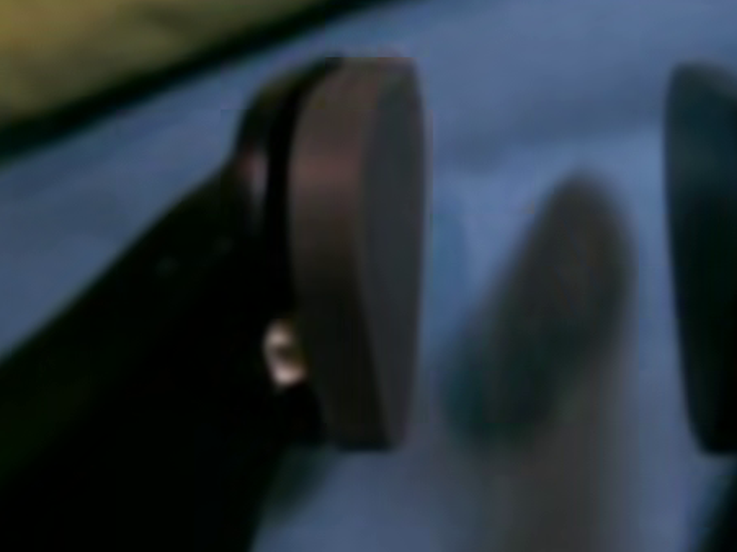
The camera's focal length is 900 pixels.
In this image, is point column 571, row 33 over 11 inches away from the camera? No
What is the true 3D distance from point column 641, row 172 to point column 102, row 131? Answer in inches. Roughly 3.2 inches
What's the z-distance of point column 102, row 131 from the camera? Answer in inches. Roughly 5.6 inches
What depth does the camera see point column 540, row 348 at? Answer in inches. Roughly 5.3 inches
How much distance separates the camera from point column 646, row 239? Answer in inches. Roughly 5.1 inches
